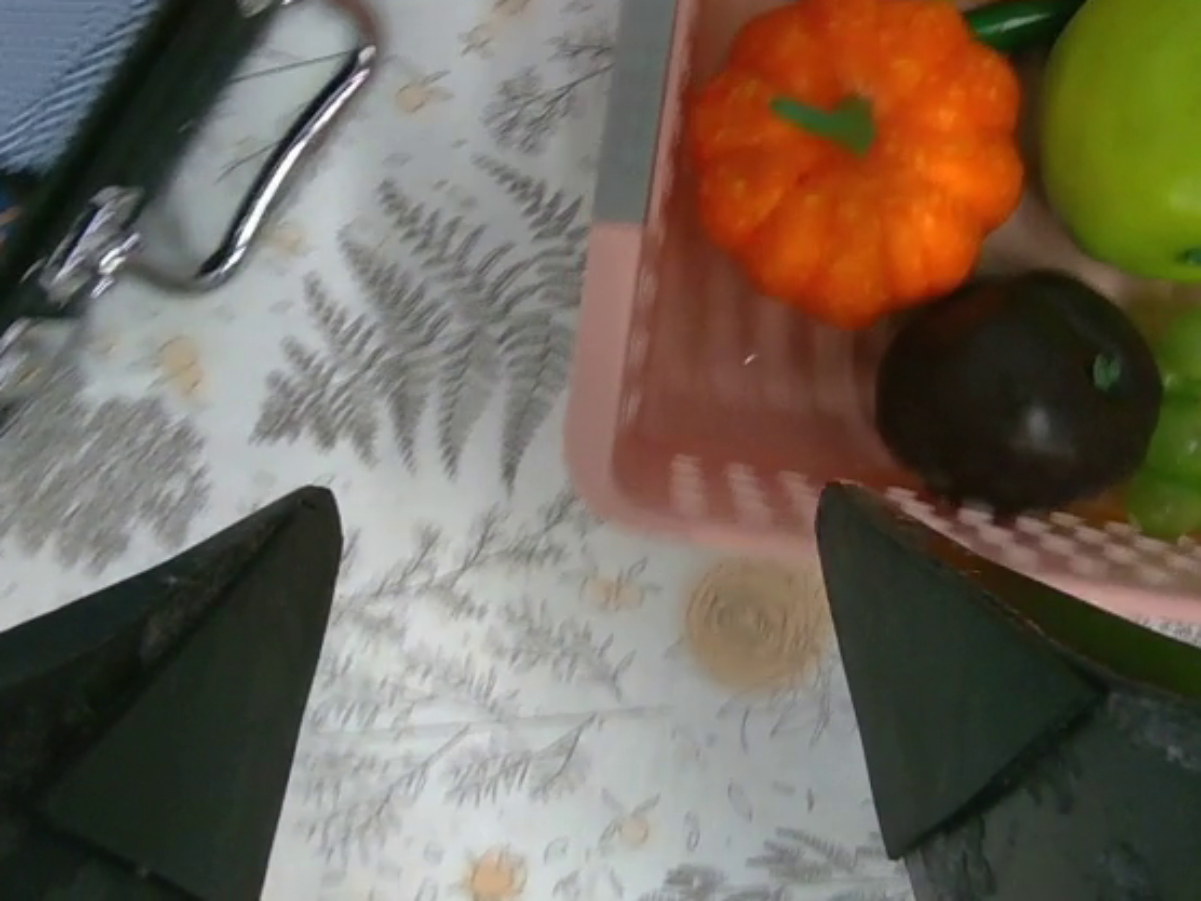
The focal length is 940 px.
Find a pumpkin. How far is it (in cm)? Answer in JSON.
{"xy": [856, 160], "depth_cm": 21.8}
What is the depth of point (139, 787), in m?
0.08
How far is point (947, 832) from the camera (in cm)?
9.7
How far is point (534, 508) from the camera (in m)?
0.29
